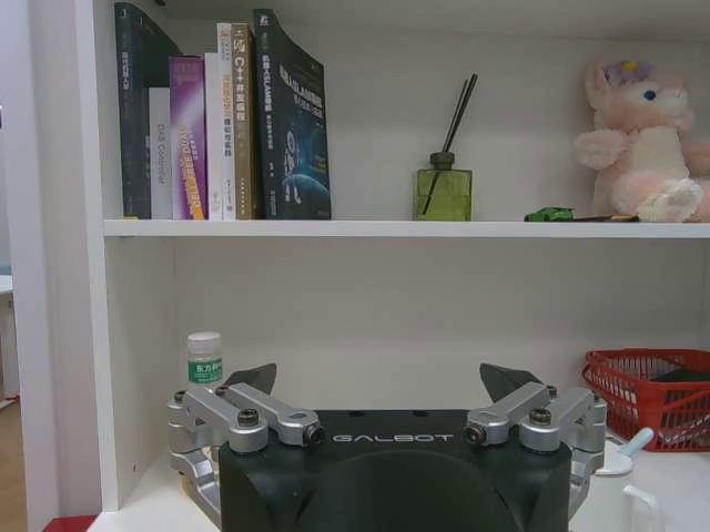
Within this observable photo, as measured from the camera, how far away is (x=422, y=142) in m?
0.74

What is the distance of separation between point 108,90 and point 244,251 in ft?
1.02

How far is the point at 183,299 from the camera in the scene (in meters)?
0.74

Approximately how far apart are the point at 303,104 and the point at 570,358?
64.6 cm

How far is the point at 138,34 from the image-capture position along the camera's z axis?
1.726 feet

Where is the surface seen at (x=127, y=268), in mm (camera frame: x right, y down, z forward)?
(-288, -5, 545)

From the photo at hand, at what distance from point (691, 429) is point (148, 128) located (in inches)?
34.82

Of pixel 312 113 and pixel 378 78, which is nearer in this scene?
pixel 312 113

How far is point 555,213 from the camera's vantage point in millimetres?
620

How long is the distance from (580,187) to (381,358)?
18.47 inches

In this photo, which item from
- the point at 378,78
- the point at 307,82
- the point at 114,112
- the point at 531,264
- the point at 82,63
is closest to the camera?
the point at 82,63

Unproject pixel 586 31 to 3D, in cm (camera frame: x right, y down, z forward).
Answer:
(38.1, -40.1, 71.8)

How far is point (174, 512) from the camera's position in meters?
0.52

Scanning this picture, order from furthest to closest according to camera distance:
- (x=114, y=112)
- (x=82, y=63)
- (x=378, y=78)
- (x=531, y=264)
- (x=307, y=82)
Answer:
(x=531, y=264) → (x=378, y=78) → (x=307, y=82) → (x=114, y=112) → (x=82, y=63)

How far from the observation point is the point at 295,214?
1.927 feet

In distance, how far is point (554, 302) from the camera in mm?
792

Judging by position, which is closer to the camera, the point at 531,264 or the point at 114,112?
the point at 114,112

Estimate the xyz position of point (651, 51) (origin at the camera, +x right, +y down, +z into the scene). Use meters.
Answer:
(0.518, -0.389, 0.759)

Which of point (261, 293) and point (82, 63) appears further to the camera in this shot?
point (261, 293)

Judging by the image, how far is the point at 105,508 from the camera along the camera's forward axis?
42.7 cm

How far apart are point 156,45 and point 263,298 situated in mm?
400

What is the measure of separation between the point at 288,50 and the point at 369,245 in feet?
0.98

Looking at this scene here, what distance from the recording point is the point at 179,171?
1.806ft
